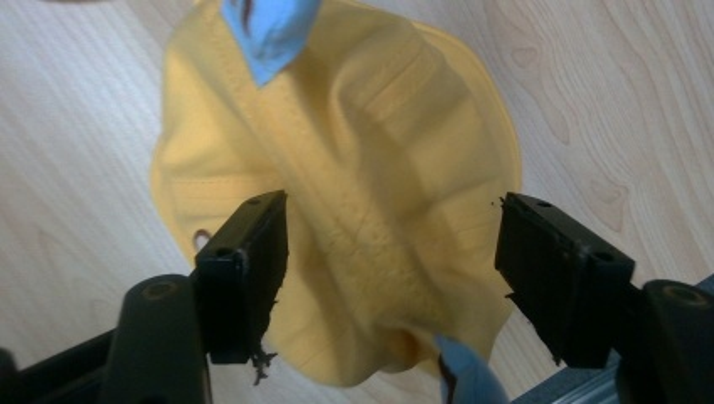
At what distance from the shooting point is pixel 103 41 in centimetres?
19.0

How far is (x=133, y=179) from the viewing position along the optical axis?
20.0 cm

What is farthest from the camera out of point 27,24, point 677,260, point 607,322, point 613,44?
point 677,260

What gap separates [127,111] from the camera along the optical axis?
0.195 meters

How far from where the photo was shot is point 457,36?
207mm

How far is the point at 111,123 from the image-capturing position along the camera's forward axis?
0.195 meters

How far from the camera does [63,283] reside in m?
0.203

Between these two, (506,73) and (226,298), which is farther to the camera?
(506,73)

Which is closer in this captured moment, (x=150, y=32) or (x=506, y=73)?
(x=150, y=32)

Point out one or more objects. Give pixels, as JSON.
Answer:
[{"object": "yellow hat", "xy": [352, 184]}]

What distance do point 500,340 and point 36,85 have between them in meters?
0.303

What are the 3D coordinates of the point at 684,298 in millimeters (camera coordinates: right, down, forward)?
(56, 17, 62)

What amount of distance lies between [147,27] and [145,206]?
0.312 feet

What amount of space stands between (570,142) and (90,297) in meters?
0.296

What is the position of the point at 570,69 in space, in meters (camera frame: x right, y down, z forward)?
(0.127, -0.078, 0.216)

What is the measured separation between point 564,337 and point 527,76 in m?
0.184

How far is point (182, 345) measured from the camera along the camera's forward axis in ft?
0.180

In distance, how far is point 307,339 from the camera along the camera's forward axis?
97 mm
